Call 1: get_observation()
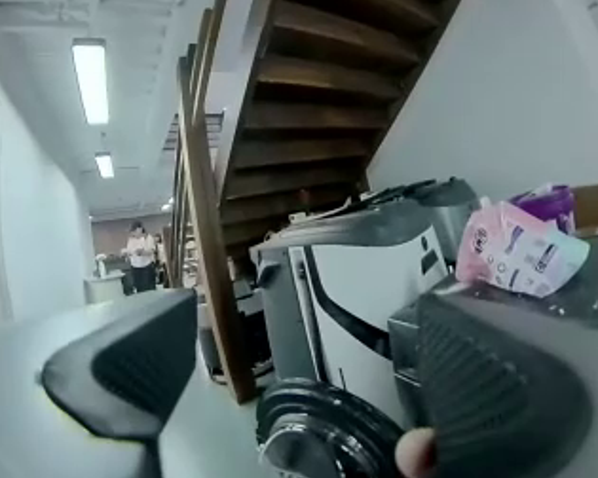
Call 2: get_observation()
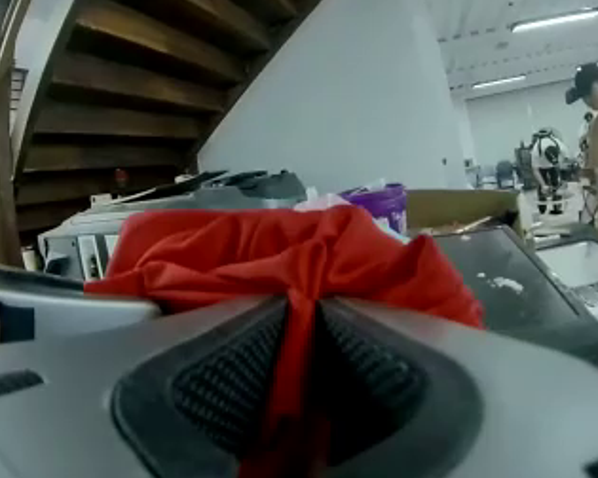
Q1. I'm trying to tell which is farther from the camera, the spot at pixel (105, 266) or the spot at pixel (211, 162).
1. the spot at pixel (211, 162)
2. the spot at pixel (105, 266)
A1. 1

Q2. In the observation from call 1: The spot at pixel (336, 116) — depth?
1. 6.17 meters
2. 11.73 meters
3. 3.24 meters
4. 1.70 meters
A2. 4

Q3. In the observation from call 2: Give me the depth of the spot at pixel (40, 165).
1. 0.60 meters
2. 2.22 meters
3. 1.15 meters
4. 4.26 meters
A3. 3

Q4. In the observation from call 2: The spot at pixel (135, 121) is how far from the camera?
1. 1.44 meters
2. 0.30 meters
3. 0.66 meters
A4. 1

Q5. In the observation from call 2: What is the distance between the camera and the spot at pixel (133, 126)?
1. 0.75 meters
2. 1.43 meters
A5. 2

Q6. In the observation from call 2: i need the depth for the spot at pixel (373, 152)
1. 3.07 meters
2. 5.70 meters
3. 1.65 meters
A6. 3

